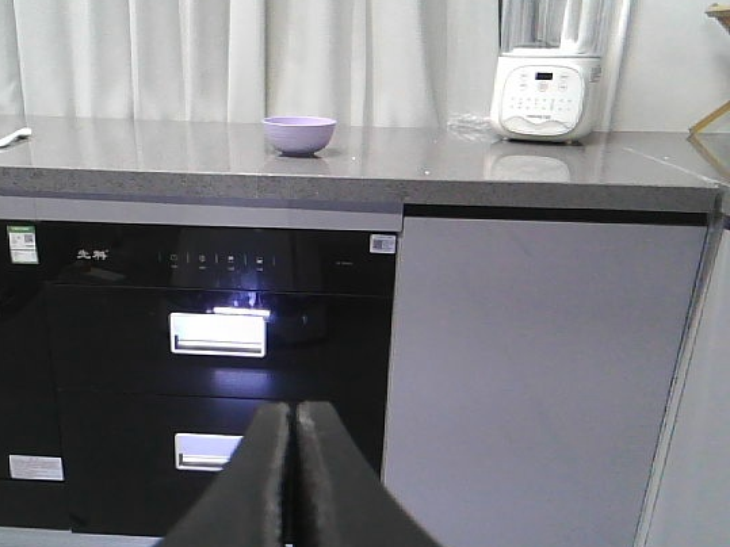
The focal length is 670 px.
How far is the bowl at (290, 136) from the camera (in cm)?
115.4
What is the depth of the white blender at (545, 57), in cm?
124.6
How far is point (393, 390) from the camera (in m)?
1.16
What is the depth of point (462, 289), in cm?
107.7
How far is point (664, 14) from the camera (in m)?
1.47
